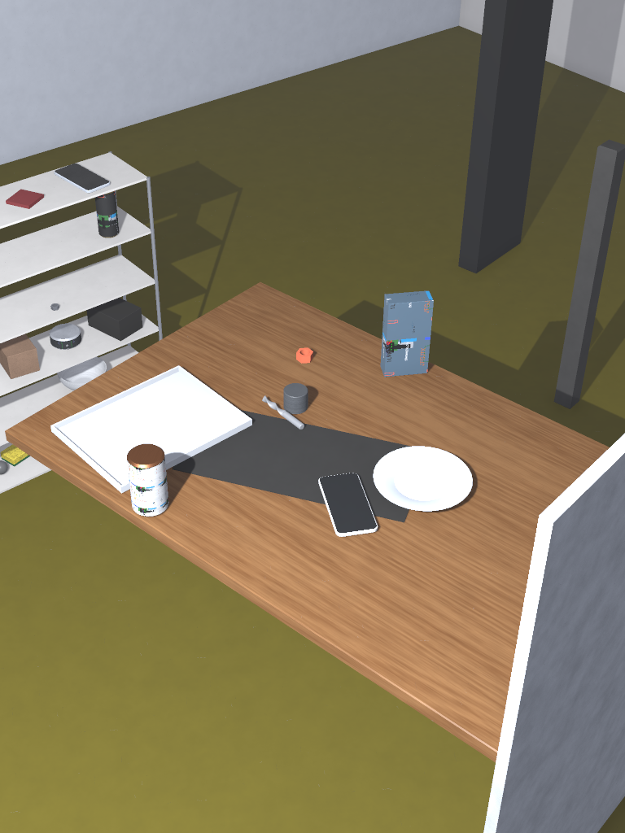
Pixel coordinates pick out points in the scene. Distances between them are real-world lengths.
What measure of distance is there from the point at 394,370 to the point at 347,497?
404 mm

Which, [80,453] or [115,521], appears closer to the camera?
[80,453]

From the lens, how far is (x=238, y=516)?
2150 millimetres

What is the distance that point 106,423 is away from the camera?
2.348 metres

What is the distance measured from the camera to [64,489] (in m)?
3.317

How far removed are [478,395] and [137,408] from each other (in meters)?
0.688

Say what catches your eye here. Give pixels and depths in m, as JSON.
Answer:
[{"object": "nut", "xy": [304, 355], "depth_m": 2.517}, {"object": "cylinder", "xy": [295, 399], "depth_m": 2.362}]

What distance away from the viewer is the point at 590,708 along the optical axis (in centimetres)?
198.5

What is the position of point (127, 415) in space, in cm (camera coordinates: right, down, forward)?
(-36.6, -0.2, 236.9)

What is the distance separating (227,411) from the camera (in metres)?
2.383

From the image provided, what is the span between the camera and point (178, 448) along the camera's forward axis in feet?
7.511

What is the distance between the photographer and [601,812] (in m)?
2.437

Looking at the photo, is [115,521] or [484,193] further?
[484,193]

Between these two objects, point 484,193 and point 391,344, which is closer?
point 391,344

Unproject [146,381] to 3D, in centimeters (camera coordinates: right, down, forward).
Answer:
(-33.7, -7.0, 243.8)

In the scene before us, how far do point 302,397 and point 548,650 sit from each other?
870mm

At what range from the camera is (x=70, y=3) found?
15.493ft

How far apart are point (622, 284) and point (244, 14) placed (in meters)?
2.195
